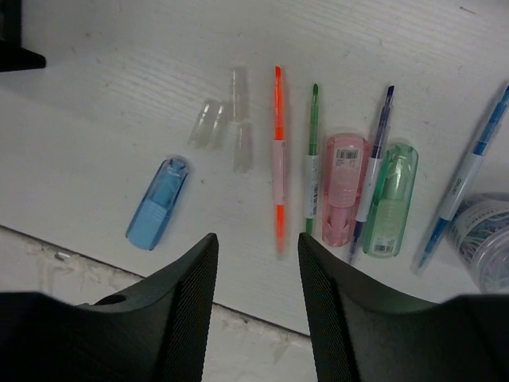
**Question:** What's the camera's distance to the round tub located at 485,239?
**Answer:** I'd say 184 millimetres.

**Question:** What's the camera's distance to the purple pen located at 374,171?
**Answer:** I'd say 210 millimetres.

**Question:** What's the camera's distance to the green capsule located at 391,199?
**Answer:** I'd say 213 millimetres.

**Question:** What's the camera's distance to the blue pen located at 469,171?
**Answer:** I'd say 203 millimetres.

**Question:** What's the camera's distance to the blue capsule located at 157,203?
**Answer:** I'd say 237 millimetres.

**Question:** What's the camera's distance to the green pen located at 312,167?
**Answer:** I'd say 215 millimetres.

